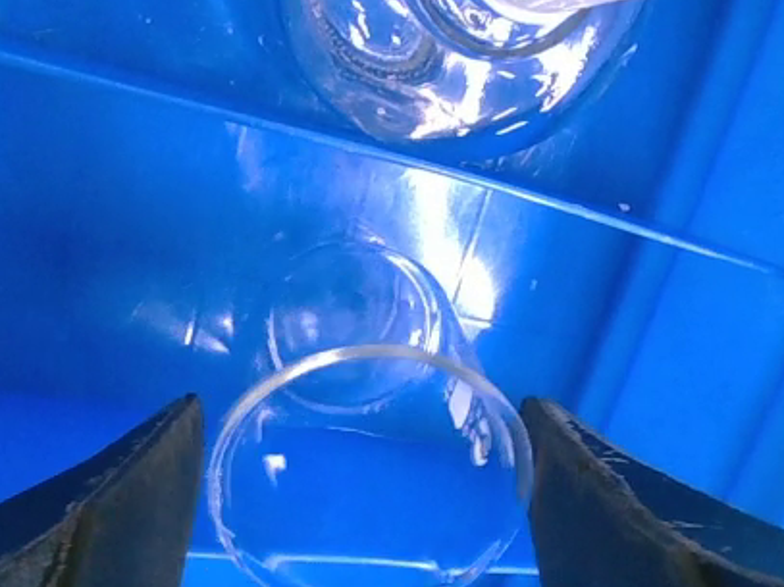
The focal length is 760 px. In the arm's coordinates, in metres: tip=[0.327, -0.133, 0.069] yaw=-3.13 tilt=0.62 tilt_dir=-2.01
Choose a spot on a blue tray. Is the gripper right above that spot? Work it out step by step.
Blue tray: at (56, 133)
Spot straight below the gripper: (300, 333)
Gap right in the picture ~ -0.052 m
Gap up in the picture ~ 0.053 m
Picture right, in the arm's axes = (cos(yaw), sin(yaw)) = (cos(-3.13), sin(-3.13)) = (-1.000, -0.012)
Picture up, in the arm's axes = (-sin(yaw), cos(yaw)) = (0.012, -1.000)
Move = gap right * picture right + gap up * picture up = -0.052 * (-1.000, -0.012) + 0.053 * (0.012, -1.000) = (0.053, -0.052) m
New position = tip + move = (0.327, -0.133) + (0.053, -0.052) = (0.380, -0.185) m
Length of the move = sqrt(0.053**2 + (-0.052)**2) = 0.074 m
Lined up (within 0.02 m)? 0.074 >= 0.02, so no
